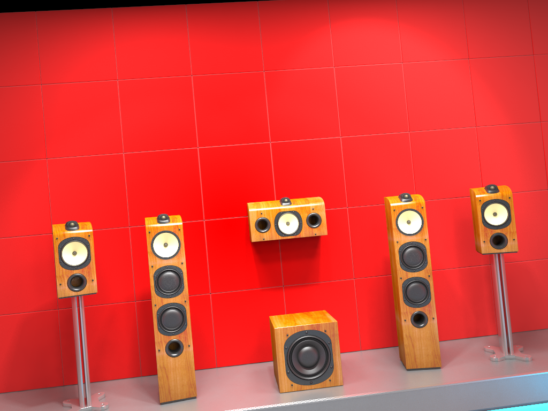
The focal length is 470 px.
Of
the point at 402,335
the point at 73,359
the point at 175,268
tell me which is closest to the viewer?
the point at 175,268

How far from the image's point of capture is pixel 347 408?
2479mm

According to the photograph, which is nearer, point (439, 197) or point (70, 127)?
point (70, 127)

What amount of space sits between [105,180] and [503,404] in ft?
9.00

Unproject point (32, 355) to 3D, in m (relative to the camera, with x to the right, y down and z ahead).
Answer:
(-1.58, 0.98, 3.10)

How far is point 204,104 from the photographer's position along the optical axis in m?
3.27

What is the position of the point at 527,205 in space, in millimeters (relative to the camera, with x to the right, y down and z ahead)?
(1842, -2, 3449)

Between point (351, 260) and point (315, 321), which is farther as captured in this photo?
point (351, 260)

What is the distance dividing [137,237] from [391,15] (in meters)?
2.38

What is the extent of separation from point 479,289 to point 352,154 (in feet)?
4.35

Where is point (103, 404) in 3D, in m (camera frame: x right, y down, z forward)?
(-0.95, 1.11, 2.65)

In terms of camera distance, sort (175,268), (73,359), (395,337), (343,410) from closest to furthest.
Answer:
(343,410), (175,268), (73,359), (395,337)

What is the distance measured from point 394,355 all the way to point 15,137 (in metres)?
2.89

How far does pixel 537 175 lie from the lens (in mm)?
3464

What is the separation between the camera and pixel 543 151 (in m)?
3.48

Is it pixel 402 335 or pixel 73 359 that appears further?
pixel 73 359

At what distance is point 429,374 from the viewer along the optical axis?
2715 millimetres

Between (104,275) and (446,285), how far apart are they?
2.36m

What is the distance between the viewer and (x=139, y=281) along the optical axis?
10.4 feet

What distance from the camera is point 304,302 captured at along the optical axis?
3274 mm

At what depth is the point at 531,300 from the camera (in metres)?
3.42

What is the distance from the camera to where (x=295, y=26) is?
11.0 ft

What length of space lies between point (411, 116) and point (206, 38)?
1546 millimetres
